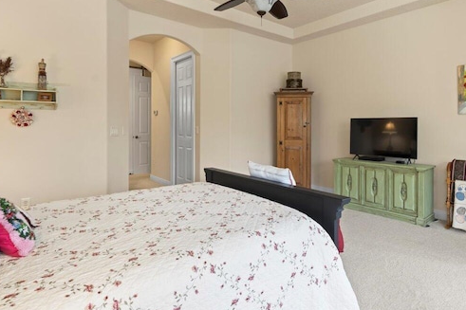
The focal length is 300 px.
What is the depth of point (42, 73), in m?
3.076
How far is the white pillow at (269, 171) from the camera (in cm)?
252.7
